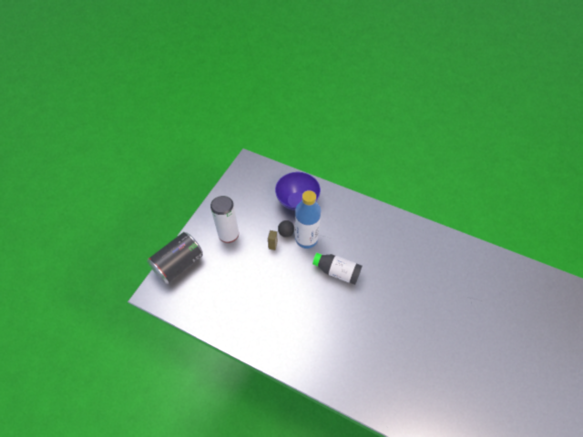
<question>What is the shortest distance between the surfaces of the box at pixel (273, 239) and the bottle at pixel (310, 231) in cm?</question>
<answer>4.4</answer>
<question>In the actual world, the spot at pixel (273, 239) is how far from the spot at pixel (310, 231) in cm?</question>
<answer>9.0</answer>
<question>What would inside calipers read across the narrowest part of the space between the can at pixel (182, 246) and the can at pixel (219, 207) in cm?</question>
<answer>5.8</answer>
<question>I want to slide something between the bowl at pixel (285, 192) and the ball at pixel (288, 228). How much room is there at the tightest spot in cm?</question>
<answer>3.1</answer>
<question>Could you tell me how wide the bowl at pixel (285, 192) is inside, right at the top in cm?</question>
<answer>11.3</answer>
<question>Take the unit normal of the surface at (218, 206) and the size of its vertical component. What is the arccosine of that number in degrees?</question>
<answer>2</answer>
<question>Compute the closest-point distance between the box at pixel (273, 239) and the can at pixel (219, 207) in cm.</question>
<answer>8.1</answer>
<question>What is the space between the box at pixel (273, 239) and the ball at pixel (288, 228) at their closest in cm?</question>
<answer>1.2</answer>
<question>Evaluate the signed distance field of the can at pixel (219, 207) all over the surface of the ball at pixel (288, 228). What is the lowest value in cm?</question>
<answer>9.8</answer>
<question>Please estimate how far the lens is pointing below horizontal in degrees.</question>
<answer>56</answer>
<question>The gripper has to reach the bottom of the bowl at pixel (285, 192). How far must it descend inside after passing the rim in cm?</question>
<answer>4.7</answer>
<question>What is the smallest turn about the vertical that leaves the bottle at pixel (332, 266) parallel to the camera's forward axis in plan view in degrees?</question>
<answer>67</answer>
